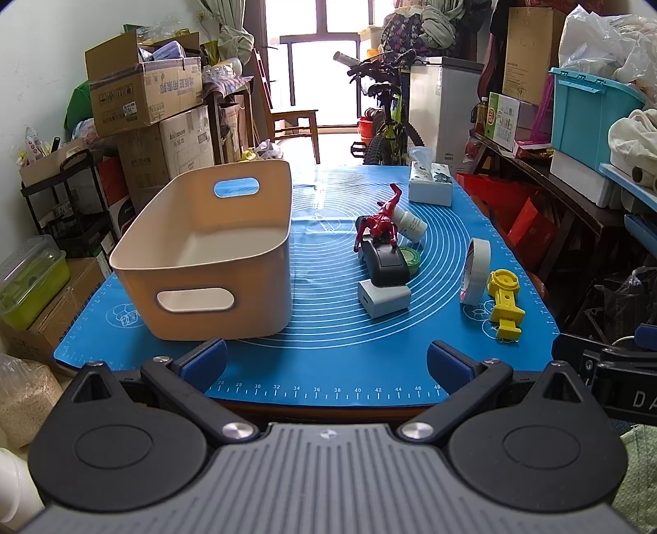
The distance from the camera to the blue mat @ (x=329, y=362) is 309mm.
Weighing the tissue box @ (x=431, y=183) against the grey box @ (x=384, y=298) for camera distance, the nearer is the grey box.
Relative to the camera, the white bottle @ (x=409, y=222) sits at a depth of 462mm.
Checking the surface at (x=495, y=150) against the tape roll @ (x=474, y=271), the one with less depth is the tape roll @ (x=474, y=271).
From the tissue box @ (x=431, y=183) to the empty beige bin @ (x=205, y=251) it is 445mm.
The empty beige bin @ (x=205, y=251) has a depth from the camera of 481mm.
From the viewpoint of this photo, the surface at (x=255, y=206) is 525mm away.
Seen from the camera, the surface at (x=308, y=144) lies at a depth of 2571mm.
